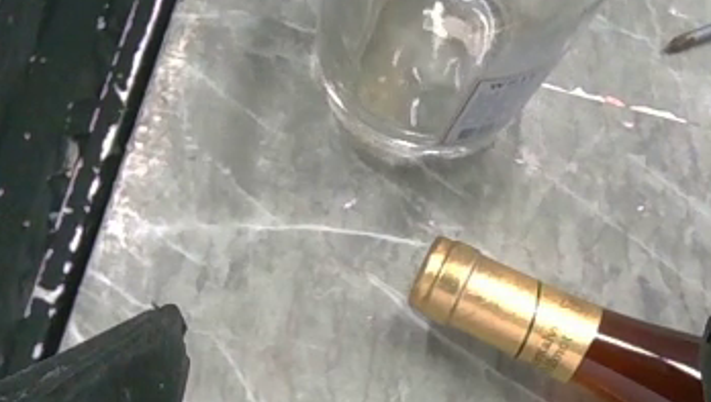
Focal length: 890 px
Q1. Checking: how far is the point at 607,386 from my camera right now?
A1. 28.7 centimeters

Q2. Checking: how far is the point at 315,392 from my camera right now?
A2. 33.4 centimeters

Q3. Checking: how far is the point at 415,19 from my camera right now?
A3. 25.4 centimeters

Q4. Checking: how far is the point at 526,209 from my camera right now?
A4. 35.3 centimeters

